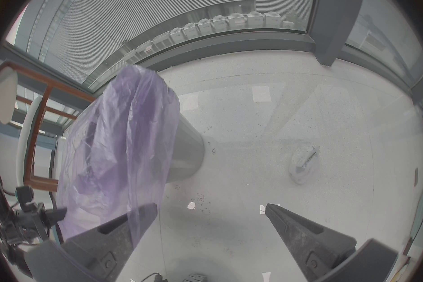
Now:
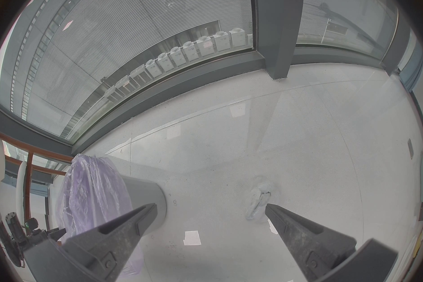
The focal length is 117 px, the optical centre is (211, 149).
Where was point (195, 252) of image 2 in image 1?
[225, 207]
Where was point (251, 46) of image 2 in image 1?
[304, 30]
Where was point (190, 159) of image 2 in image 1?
[237, 112]
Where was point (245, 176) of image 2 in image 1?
[289, 138]
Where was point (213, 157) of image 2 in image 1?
[261, 114]
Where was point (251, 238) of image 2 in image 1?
[285, 198]
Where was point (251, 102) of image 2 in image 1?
[299, 76]
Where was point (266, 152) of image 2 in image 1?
[309, 121]
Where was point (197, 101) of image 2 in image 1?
[248, 62]
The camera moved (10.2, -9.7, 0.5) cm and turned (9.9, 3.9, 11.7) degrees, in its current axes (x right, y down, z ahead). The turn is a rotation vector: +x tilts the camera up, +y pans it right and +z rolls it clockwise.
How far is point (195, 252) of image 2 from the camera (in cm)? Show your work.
In image 1: (225, 207)
Lens distortion: too large to triangulate
Depth by eye ≈ 27.4 cm
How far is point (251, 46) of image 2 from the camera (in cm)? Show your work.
In image 1: (304, 30)
Lens distortion: too large to triangulate
Depth by eye ≈ 36.9 cm
